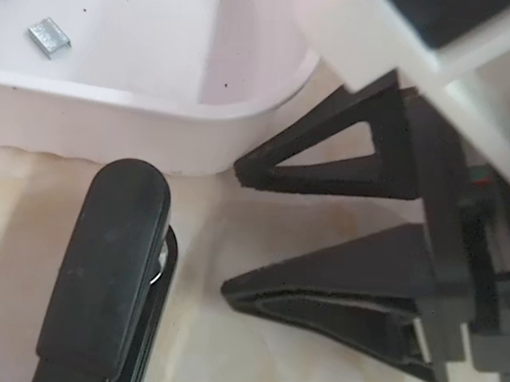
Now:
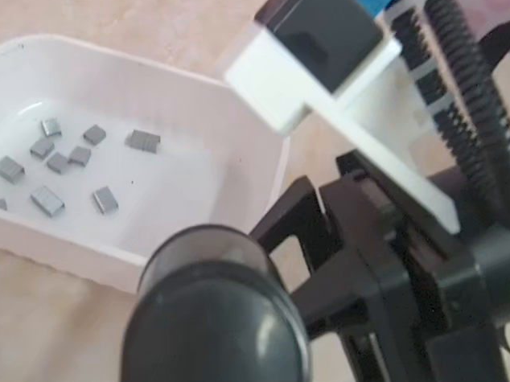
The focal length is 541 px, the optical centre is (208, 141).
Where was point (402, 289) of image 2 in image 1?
moved
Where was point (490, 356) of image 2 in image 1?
moved
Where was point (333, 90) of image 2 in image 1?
moved
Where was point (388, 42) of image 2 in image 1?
moved
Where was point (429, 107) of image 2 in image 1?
moved
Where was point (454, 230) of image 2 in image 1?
moved
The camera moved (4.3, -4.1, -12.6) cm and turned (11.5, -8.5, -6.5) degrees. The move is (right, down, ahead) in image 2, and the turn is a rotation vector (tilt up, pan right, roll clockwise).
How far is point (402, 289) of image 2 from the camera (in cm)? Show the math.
Match in image 1: it moved, so can't triangulate
Depth by eye: about 16.0 cm
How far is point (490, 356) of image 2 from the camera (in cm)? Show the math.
Match in image 1: it moved, so can't triangulate
Depth by eye: about 16.3 cm
